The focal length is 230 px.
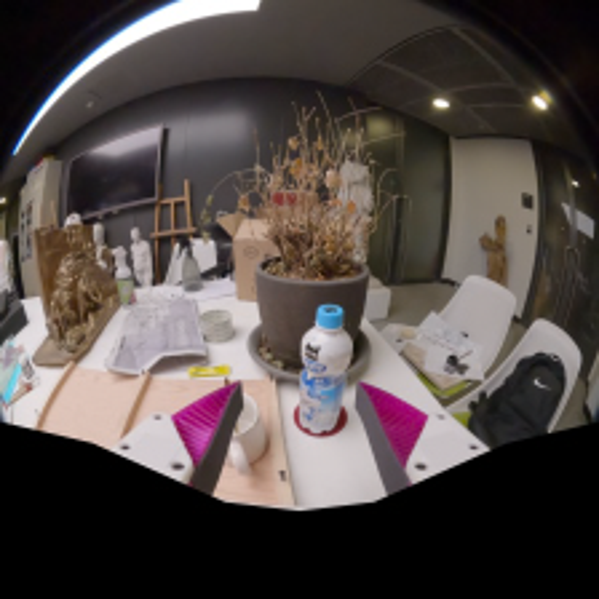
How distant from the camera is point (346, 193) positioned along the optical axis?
2.15 metres

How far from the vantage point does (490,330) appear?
0.85 m

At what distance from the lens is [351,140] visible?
7.510 ft

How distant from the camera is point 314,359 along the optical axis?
265mm

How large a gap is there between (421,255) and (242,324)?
11.106ft

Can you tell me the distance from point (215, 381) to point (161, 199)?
94.40 inches

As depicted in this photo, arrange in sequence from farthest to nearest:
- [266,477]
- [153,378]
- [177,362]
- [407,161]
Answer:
[407,161], [177,362], [153,378], [266,477]

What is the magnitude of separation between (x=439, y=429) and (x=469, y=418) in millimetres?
812

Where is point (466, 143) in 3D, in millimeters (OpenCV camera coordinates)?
(2652, -2483, 2292)

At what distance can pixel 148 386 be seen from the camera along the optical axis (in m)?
0.38

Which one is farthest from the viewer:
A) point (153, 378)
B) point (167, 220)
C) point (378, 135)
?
point (378, 135)

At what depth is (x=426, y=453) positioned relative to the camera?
0.07 metres

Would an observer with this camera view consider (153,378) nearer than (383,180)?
Yes

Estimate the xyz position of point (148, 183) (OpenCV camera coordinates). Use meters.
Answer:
(-1.596, -1.204, 1.820)

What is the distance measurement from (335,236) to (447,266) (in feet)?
12.73

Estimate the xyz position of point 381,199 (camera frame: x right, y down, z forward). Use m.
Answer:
(1.070, -1.323, 2.798)

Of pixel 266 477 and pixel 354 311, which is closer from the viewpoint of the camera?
pixel 266 477

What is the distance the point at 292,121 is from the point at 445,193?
8.544 feet

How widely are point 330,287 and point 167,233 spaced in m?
2.31

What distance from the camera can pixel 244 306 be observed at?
76.0cm

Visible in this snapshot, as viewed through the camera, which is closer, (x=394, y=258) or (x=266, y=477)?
(x=266, y=477)

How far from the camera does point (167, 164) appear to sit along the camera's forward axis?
1.88 metres

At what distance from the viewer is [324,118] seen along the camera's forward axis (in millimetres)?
2085
